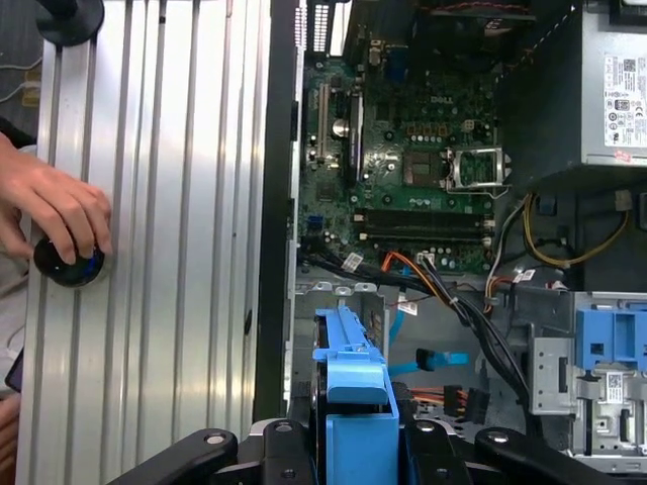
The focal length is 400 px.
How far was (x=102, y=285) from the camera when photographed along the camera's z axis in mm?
464

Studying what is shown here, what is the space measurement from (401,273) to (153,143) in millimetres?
326

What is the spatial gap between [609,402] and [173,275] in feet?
1.44

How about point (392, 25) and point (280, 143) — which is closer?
point (280, 143)

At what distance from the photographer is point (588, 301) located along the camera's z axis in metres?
0.32

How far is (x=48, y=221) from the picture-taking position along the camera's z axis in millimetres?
391

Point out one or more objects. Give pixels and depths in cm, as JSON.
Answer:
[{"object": "black-and-blue knob", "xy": [67, 269], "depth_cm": 41.3}]

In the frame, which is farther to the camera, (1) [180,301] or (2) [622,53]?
(1) [180,301]

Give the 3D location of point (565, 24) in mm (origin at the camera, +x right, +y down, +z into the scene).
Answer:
(217, -198, 352)

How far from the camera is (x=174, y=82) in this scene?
478mm

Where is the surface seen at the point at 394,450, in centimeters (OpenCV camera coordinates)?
(2.2, 5.9, 11.7)

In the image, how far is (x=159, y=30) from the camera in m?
0.48

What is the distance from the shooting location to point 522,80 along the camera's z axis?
1.396ft

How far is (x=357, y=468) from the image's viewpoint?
0.12 meters

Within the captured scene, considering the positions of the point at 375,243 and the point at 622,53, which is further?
the point at 375,243

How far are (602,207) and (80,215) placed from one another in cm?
55.6

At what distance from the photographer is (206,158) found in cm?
47.5

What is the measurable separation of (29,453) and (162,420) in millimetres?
149
